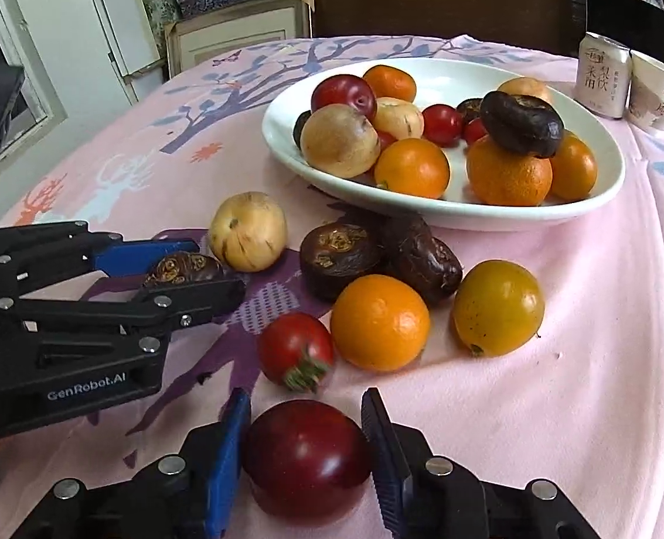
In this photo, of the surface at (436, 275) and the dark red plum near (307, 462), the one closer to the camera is the dark red plum near (307, 462).
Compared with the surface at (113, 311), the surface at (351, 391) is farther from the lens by 3 cm.
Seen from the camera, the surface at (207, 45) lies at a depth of 114 cm.
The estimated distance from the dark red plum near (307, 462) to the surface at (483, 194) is 15 cm.
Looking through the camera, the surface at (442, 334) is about 14 cm away.
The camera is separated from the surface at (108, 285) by 20 cm.
